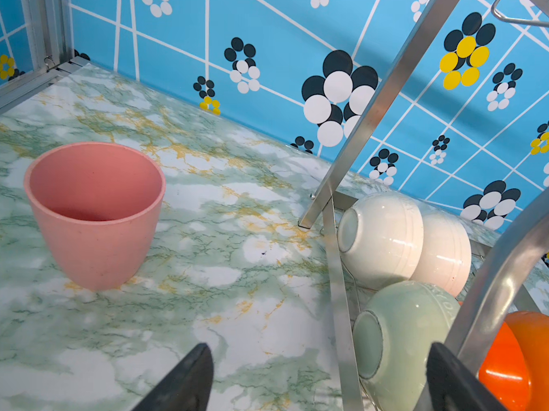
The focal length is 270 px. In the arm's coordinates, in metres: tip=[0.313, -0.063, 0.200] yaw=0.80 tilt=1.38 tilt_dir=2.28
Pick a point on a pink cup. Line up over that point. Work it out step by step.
Pink cup: at (95, 186)
Where the gripper would land: below the image
Offset right in the image ≈ -0.153 m
Offset up in the image ≈ 0.149 m
Image right, in the arm's axes = (cos(yaw), sin(yaw)) = (cos(0.80), sin(0.80)) = (0.697, 0.717)
Image up, in the arm's axes = (-sin(yaw), cos(yaw)) = (-0.717, 0.697)
Move = offset right * image right + offset up * image up = -0.153 * (0.697, 0.717) + 0.149 * (-0.717, 0.697) = (-0.213, -0.006) m
Target = tip + move = (0.313, -0.063) + (-0.213, -0.006) = (0.100, -0.069) m
Distance to move = sqrt((-0.213)^2 + (-0.006)^2) = 0.213 m
Lined up before moving (within 0.02 m)? 0.213 >= 0.02, so no
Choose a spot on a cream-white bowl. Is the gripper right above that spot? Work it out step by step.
Cream-white bowl: at (381, 225)
Where the gripper would land: below the image
Offset right in the image ≈ 0.114 m
Offset up in the image ≈ 0.178 m
Image right, in the arm's axes = (cos(yaw), sin(yaw)) = (cos(0.80), sin(0.80)) = (0.697, 0.717)
Image up, in the arm's axes = (-sin(yaw), cos(yaw)) = (-0.717, 0.697)
Move = offset right * image right + offset up * image up = 0.114 * (0.697, 0.717) + 0.178 * (-0.717, 0.697) = (-0.048, 0.206) m
Target = tip + move = (0.313, -0.063) + (-0.048, 0.206) = (0.265, 0.143) m
Distance to move = sqrt((-0.048)^2 + 0.206^2) = 0.212 m
Lined up (within 0.02 m)? 0.212 >= 0.02, so no
